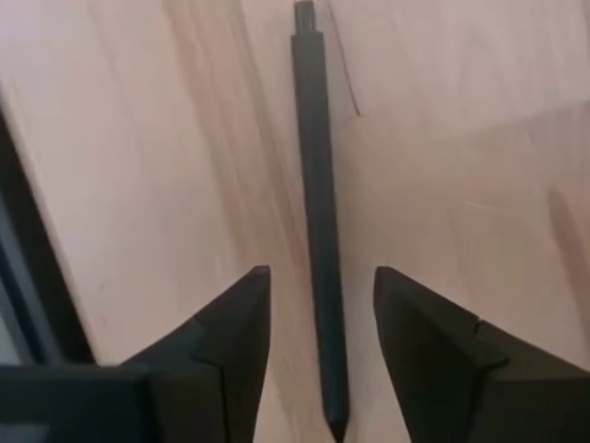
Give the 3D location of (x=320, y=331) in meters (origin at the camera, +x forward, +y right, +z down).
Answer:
(0.138, 0.009, 0.038)

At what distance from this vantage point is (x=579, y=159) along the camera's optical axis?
0.398 feet

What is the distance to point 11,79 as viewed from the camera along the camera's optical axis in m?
0.141

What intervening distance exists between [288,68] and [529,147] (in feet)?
0.258

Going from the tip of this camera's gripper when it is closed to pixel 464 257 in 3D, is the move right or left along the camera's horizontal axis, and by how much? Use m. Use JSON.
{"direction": "right", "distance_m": 0.046}

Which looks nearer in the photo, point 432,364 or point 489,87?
point 432,364

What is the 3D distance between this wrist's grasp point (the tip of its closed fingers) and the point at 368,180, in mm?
41

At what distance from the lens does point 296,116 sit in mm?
129

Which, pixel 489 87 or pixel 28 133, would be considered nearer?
pixel 489 87

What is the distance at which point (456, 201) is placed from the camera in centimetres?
12.8

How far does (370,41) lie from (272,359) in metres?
0.115

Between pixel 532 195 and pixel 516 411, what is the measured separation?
0.092 metres

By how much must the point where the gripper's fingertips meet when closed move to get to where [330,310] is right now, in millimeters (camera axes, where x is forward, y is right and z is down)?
(26, 3, 12)

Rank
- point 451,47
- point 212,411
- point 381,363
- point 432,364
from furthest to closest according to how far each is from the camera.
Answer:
point 381,363 > point 451,47 > point 432,364 > point 212,411

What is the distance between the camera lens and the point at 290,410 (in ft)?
0.498

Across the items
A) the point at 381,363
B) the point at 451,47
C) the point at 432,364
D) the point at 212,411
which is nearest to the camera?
the point at 212,411

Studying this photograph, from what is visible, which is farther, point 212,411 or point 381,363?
point 381,363

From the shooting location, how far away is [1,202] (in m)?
0.147

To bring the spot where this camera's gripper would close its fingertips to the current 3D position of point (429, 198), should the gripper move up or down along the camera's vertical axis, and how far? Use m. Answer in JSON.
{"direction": "up", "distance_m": 0.025}

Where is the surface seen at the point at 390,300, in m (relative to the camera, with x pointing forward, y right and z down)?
(0.095, 0.022, 0.019)

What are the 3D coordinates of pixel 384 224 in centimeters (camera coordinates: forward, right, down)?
(13.3, 3.0, 0.1)

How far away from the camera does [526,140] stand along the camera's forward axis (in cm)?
12.2

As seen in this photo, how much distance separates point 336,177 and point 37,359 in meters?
0.140

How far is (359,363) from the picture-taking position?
144mm

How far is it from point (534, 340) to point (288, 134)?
0.107m

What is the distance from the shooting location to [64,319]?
0.511ft
